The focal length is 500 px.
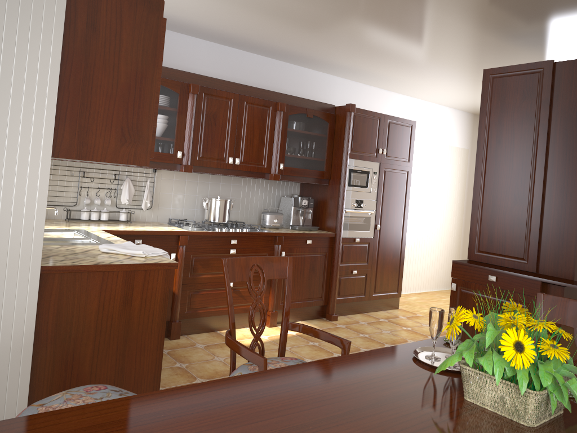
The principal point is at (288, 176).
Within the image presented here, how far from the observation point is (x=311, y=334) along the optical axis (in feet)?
6.34

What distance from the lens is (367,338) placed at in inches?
165

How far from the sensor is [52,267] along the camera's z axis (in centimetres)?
205

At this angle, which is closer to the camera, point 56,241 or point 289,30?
point 56,241

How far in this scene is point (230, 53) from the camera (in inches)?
181

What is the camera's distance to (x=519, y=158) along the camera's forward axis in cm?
339

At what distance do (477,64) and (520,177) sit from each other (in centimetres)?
147

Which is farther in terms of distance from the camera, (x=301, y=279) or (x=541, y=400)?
(x=301, y=279)

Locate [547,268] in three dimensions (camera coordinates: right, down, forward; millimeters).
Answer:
(1667, 592, 3207)

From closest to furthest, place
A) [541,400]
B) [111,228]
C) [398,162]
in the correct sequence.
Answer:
1. [541,400]
2. [111,228]
3. [398,162]

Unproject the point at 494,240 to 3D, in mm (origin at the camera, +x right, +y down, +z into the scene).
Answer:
(1442, 447, 3486)

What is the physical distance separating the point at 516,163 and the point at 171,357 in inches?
106

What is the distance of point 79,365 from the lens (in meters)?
2.13

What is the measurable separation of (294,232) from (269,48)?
1.67 m

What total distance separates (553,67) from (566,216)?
0.98 meters

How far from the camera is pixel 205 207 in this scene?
165 inches

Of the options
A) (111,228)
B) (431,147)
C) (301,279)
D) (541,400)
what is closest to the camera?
(541,400)

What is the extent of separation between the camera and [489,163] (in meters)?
3.56

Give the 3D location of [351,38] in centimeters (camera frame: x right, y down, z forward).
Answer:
(51, -111, 401)

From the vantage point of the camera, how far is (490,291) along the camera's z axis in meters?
3.30

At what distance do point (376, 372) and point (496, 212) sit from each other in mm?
2499

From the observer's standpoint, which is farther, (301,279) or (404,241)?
(404,241)

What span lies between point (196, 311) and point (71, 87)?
2288mm
